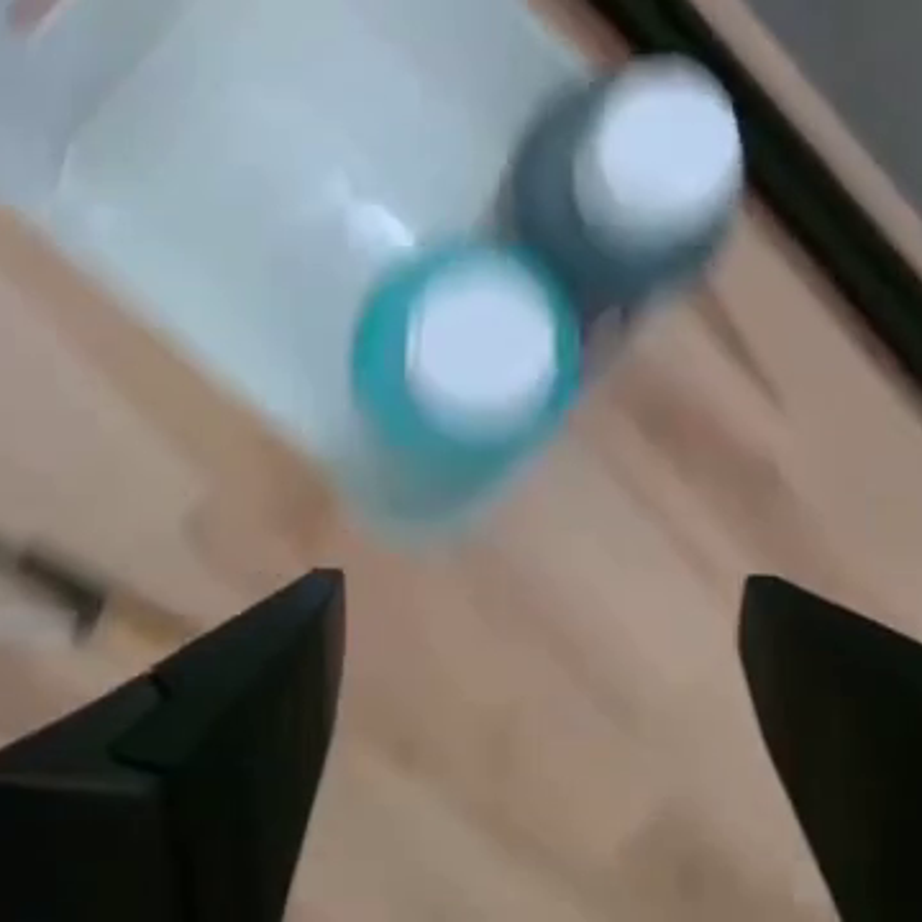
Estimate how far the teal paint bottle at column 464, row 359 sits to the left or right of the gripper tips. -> left 1.1 cm
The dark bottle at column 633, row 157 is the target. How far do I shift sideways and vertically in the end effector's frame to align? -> right 2.0 cm / up 5.5 cm
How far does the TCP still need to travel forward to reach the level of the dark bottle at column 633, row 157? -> approx. 6.6 cm
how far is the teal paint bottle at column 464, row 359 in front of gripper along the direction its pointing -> approx. 5.3 cm
